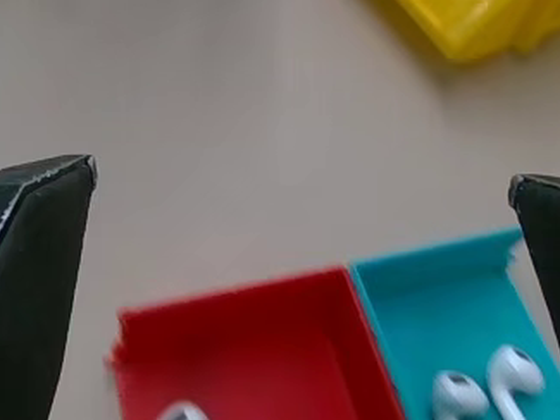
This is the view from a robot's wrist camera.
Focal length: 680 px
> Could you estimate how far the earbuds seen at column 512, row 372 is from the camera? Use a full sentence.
Along the camera's viewing axis, the earbuds seen at column 512, row 372 is 0.216m out.
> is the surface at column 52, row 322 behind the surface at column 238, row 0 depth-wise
No.
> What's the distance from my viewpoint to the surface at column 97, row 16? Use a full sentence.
The surface at column 97, row 16 has a depth from the camera of 0.281m.
